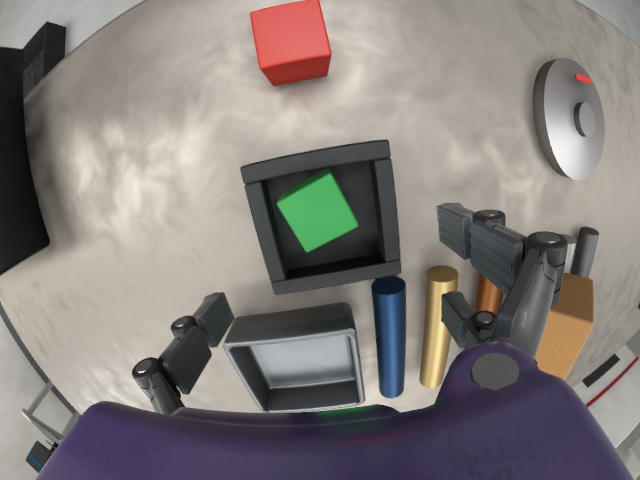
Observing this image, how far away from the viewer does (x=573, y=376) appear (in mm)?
422

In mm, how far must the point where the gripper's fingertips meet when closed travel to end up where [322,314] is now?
126

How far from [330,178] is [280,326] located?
0.160 m

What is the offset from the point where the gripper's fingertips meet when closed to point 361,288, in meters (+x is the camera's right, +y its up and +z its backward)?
(0.038, -0.024, -0.130)

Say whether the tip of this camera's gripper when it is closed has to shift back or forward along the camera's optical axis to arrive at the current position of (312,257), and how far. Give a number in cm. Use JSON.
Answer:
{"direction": "forward", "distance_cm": 10.2}

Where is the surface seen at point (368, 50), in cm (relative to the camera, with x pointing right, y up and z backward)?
(4.4, 17.2, -18.8)

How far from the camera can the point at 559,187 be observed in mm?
232

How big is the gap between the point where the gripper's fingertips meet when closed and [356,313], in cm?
15.6

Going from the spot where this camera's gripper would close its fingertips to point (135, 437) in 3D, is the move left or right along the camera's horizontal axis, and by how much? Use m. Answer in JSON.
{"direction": "left", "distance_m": 0.035}

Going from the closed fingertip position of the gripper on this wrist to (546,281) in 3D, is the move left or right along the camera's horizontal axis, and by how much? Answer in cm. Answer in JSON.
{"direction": "right", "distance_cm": 5.2}

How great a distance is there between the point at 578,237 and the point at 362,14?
1.369 feet

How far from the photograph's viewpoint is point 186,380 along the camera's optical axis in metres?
0.093

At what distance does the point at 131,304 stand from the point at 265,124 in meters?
0.293

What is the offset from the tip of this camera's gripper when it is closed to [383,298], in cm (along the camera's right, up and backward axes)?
(5.5, -2.8, -9.6)

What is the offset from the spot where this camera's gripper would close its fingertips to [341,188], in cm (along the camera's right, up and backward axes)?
(1.2, 7.4, -7.9)

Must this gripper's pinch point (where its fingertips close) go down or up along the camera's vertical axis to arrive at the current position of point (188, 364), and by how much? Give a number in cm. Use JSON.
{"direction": "down", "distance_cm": 2.9}

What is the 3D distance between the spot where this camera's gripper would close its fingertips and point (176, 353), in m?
0.088

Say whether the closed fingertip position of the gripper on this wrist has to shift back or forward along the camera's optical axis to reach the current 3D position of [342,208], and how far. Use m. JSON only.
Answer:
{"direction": "forward", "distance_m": 0.040}

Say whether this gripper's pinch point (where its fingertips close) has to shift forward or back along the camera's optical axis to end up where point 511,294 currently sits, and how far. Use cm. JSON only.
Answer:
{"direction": "back", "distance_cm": 10.0}

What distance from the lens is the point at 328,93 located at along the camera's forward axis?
0.668ft
